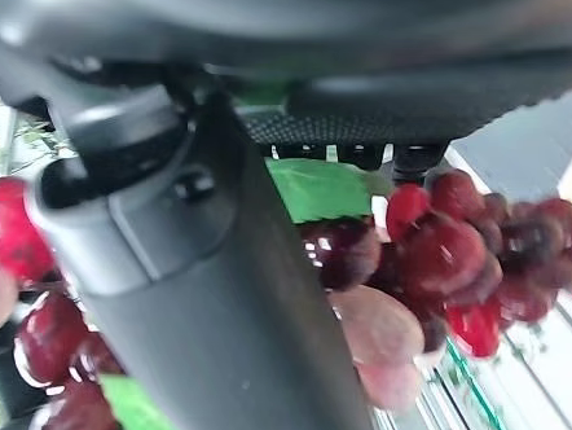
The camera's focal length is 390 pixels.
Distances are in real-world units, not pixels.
Input: How much distance lies between the spot at pixel x=294, y=187 and the spot at pixel x=275, y=242, point to point?
Output: 4.7 centimeters
Input: depth from camera for the spot at pixel x=347, y=393
Output: 7.4 centimeters
Input: how far away is the spot at pixel x=194, y=130 from the camera in this shot
Output: 5.6 centimeters
Input: how about the spot at pixel x=275, y=242, is it farther than 10 centimeters from the camera
Output: nope
Input: Tell me how far it is between the spot at pixel x=194, y=130 and the spot at pixel x=171, y=224.
Output: 1.3 centimeters
Input: Which one is less deep in the scene, the spot at pixel x=171, y=224 or the spot at pixel x=294, y=187?
Output: the spot at pixel x=171, y=224
